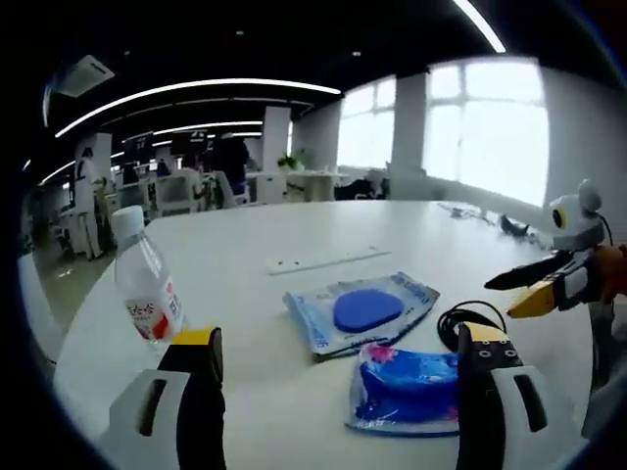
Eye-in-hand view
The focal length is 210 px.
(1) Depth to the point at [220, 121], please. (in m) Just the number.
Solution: 4.43
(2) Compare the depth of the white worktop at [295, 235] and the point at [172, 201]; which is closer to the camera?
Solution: white worktop at [295, 235]
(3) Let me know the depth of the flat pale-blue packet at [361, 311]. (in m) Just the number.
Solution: 0.27
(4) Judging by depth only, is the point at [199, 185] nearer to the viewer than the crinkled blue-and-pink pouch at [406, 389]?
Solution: no
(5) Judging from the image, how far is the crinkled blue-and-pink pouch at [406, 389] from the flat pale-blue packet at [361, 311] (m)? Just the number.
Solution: 0.14
